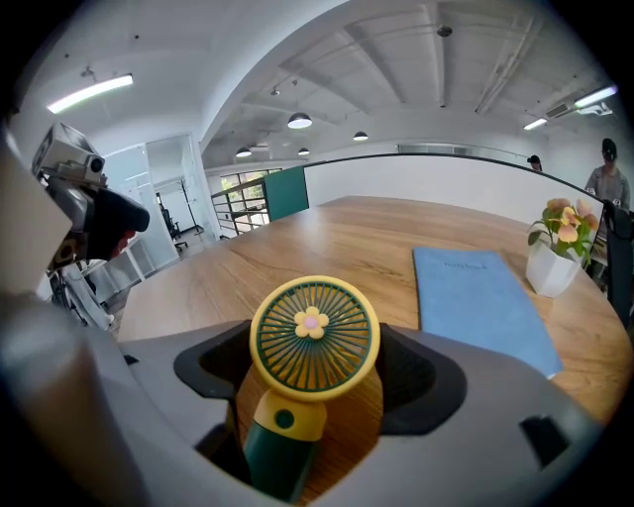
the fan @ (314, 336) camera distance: 9.2 cm
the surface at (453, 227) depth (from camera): 32.2 cm
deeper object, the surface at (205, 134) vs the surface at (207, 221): the surface at (207, 221)
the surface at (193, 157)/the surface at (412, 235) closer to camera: the surface at (412, 235)
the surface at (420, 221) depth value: 37.6 cm
